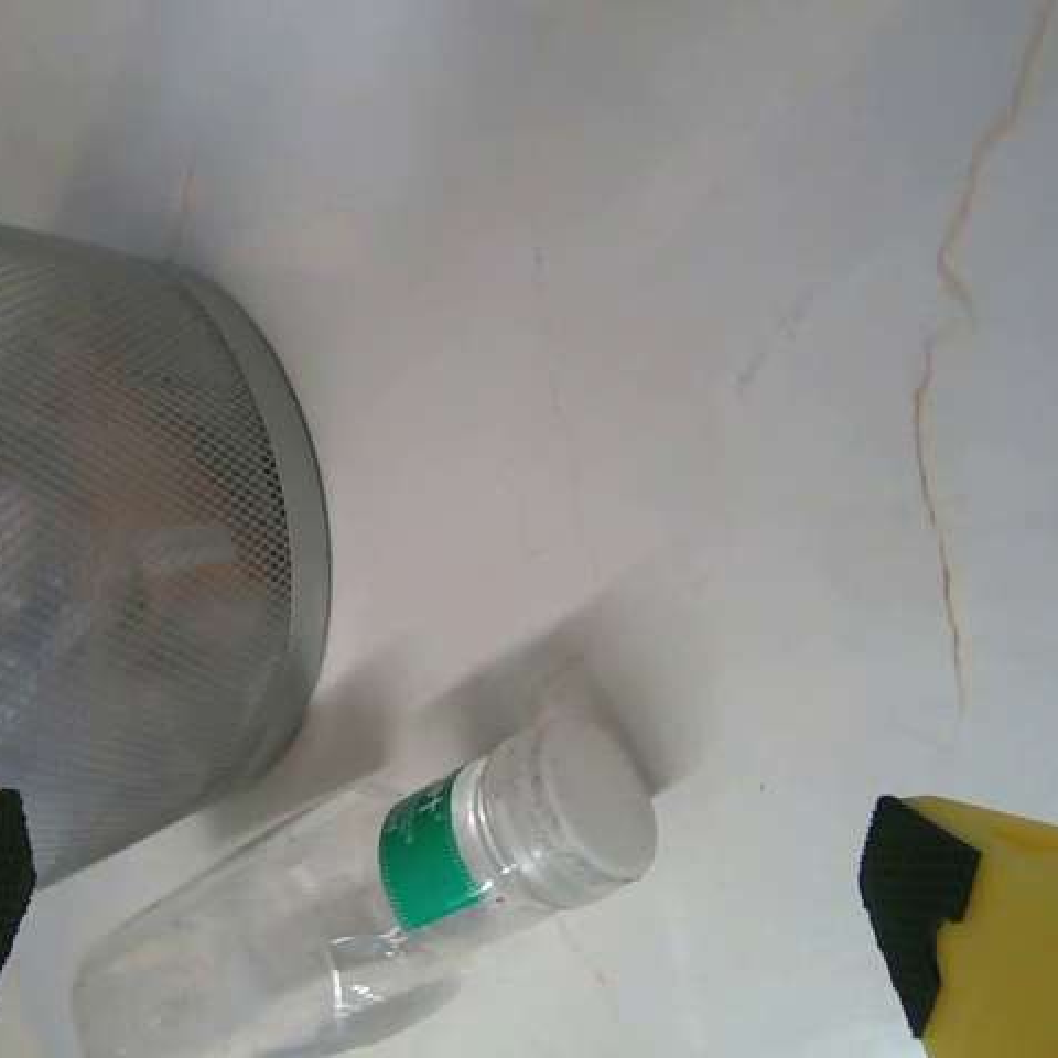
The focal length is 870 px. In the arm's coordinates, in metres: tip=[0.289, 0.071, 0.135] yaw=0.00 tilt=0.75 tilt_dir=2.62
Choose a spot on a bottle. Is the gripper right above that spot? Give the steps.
Bottle: pixel (292, 948)
Going straight down, the gripper lands at: (803, 634)
Offset right in the image ≈ -0.106 m
Offset up in the image ≈ -0.090 m
Image right, in the arm's axes = (cos(yaw), sin(yaw)) = (cos(0.00), sin(0.00)) = (1.000, 0.000)
Image up, in the arm's axes = (-sin(yaw), cos(yaw)) = (0.000, 1.000)
Move = offset right × image right + offset up × image up = -0.106 × (1.000, 0.000) + (-0.090) × (0.000, 1.000) = (-0.106, -0.090) m
Goal = tip + move = (0.289, 0.071) + (-0.106, -0.090) = (0.183, -0.019) m
Length of the move = √((-0.106)² + (-0.090)²) = 0.139 m
Lined up (within 0.02 m)? 0.139 ≥ 0.02, so no
